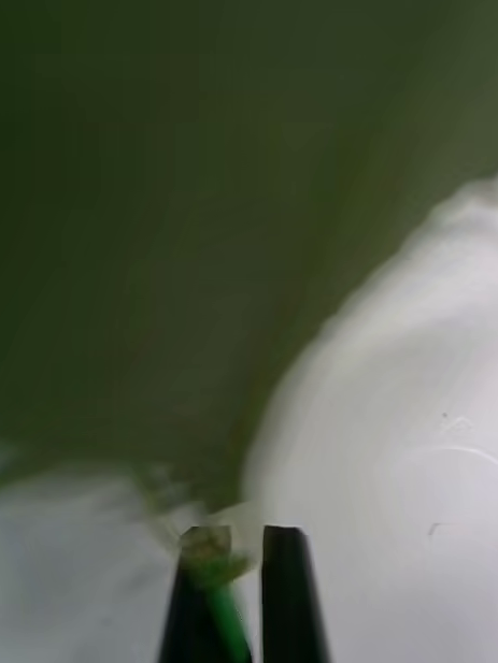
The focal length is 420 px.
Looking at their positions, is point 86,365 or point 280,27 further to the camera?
point 280,27

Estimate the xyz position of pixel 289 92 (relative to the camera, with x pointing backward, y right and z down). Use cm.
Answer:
(-14.9, 1.5, -8.6)

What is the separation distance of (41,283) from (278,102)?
10.1 cm

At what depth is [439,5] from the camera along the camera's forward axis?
17.4 cm

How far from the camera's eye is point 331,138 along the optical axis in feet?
0.506

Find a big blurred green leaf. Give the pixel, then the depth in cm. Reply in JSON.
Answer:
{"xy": [186, 222], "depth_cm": 13.6}

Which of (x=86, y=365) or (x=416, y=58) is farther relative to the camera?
(x=416, y=58)

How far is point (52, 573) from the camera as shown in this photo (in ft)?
0.363

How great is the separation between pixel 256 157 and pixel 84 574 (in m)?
0.138

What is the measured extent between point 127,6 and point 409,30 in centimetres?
11.1

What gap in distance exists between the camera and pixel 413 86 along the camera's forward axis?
0.547 feet

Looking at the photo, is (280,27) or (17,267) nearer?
(17,267)

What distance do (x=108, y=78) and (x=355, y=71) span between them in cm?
9.2

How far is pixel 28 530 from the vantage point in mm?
110

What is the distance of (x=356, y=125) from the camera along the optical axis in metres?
0.158

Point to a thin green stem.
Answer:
(221, 614)

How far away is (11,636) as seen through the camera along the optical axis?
10.7 cm

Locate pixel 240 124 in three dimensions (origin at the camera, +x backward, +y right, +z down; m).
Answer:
(-0.143, -0.003, -0.071)

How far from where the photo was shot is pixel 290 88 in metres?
0.150
